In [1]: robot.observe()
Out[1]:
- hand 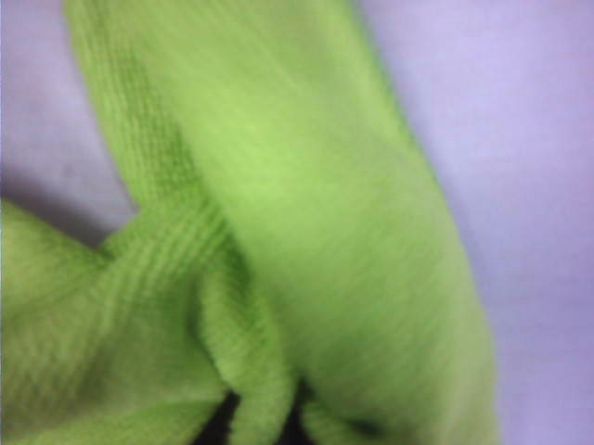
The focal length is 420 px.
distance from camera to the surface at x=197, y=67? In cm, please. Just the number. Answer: 8.6
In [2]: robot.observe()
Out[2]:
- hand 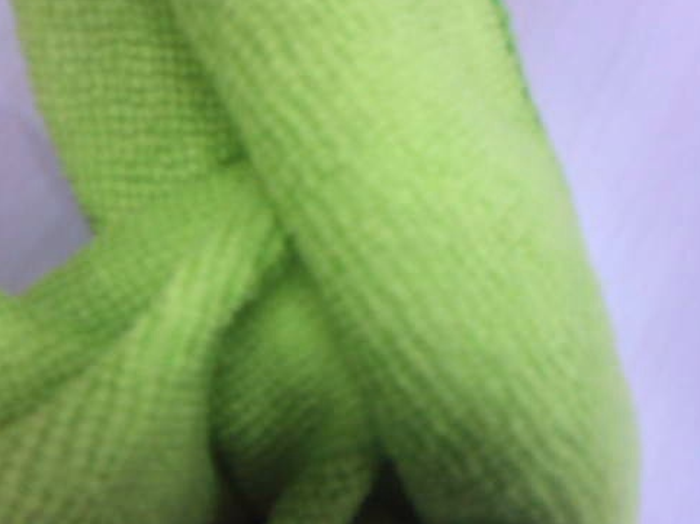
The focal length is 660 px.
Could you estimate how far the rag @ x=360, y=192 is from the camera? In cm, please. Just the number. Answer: 7.2
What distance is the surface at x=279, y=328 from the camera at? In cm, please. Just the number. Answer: 8.2
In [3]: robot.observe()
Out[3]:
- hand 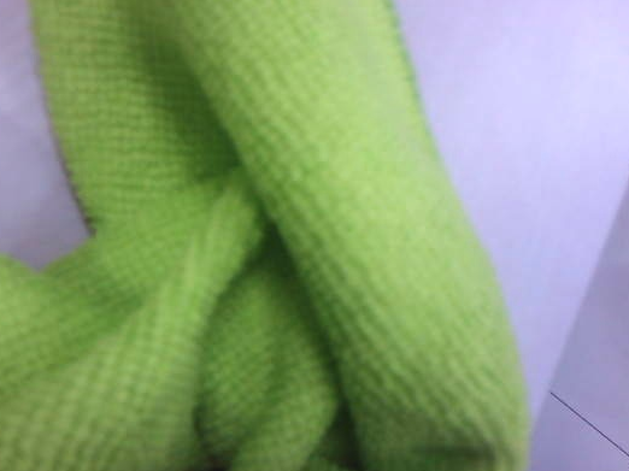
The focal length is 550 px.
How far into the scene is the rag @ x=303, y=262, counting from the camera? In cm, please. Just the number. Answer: 7.4
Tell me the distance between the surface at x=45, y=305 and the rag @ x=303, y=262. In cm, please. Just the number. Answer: 3.9
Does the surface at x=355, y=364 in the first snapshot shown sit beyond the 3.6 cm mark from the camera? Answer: yes
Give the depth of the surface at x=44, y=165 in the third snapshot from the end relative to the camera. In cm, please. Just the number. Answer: 10.3
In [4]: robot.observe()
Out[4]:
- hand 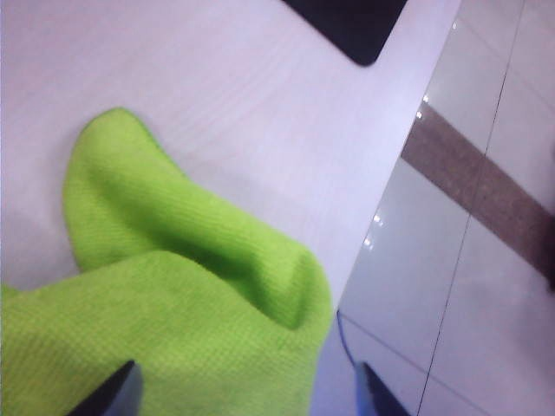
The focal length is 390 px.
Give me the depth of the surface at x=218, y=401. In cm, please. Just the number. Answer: 15.2
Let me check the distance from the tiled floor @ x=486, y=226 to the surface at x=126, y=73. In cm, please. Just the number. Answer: 152.9
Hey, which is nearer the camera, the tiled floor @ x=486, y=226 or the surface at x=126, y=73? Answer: surface at x=126, y=73
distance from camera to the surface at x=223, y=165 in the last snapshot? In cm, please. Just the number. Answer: 21.8
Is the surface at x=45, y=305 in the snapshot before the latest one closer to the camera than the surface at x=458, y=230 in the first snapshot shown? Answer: yes
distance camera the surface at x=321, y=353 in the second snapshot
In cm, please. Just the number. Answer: 8.2
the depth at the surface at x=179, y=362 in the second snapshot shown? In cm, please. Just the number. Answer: 7.8
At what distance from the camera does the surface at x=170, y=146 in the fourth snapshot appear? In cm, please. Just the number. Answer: 20.7
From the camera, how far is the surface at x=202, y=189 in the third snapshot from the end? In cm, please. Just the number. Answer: 8.6
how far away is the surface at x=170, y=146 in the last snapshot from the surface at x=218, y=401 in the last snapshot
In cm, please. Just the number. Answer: 12.5
